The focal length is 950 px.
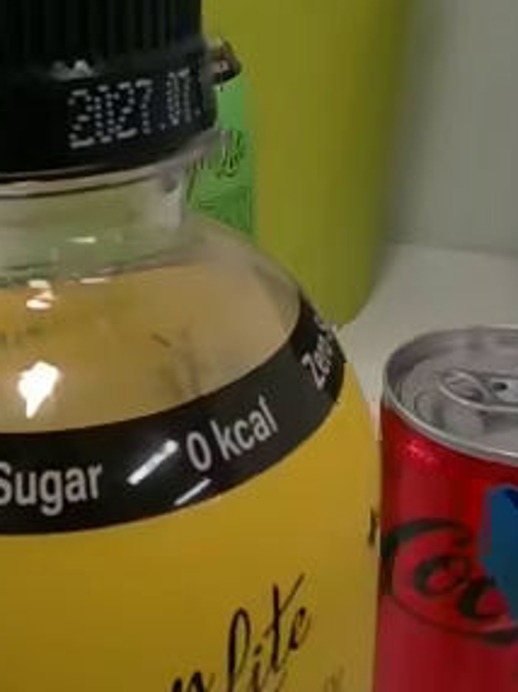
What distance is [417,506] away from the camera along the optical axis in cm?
19.9

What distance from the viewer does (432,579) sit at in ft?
0.66

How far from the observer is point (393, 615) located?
8.51 inches

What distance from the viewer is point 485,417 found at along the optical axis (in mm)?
199

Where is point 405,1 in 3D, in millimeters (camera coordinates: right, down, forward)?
(62, -145, 396)

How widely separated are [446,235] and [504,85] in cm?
8.9

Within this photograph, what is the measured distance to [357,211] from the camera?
42.6 centimetres

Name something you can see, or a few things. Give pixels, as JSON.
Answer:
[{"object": "bottle", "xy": [71, 635]}]

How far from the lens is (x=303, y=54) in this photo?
0.36 m

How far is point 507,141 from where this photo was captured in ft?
1.66

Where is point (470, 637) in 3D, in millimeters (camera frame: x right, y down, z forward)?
(42, 58, 204)

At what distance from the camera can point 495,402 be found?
0.666ft
